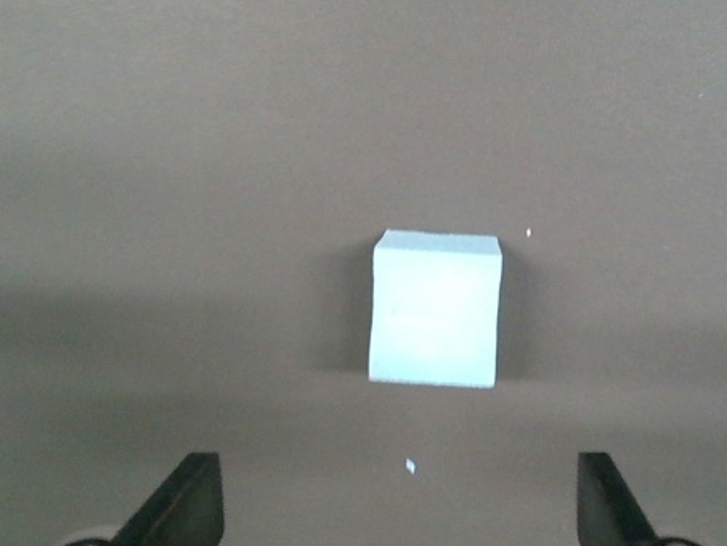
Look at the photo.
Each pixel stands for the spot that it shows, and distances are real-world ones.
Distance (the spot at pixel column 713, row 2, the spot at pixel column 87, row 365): 38.9 centimeters
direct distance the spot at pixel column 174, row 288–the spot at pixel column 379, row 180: 12.9 centimeters
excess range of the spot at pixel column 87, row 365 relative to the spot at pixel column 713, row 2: 8.0 centimeters
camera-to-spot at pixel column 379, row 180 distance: 33.0 centimeters
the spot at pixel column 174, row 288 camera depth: 35.5 centimeters
